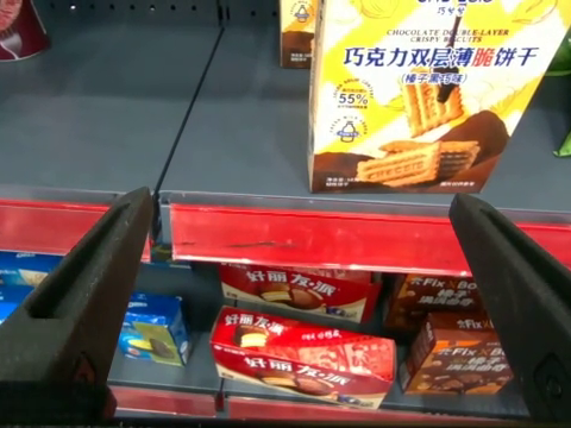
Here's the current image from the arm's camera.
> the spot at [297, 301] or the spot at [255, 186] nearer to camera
Comparing the spot at [297, 301] with the spot at [255, 186], the nearer to the camera is the spot at [255, 186].
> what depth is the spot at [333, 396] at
The scene depth at the spot at [333, 396] is 21.2 in.
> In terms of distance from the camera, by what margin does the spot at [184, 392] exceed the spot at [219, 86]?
The difference in camera distance, the spot at [184, 392] minus the spot at [219, 86], is 8.4 in.
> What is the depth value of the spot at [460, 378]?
As far as I can tell, the spot at [460, 378] is 20.9 in from the camera.
